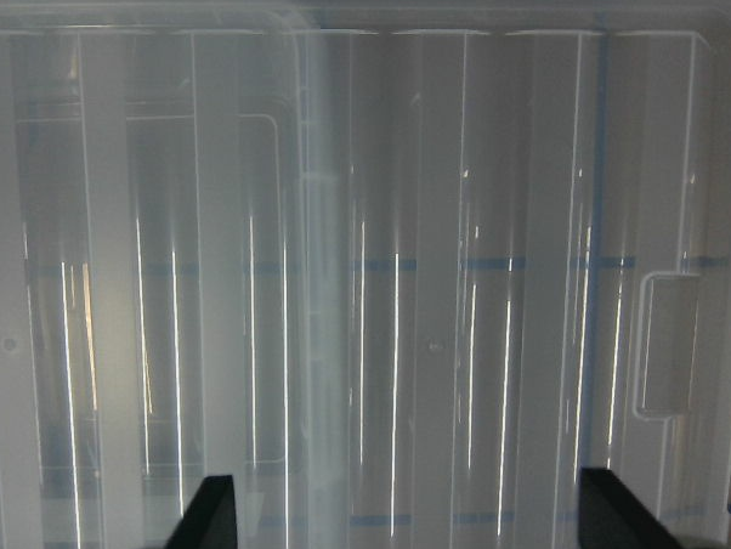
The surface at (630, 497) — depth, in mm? 129 mm
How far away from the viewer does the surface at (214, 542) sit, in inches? 4.9 in
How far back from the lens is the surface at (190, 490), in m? 0.300 m
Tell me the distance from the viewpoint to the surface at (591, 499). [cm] 13.7 cm
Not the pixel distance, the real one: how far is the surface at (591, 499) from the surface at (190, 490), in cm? 23.0 cm
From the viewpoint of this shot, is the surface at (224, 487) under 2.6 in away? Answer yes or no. No
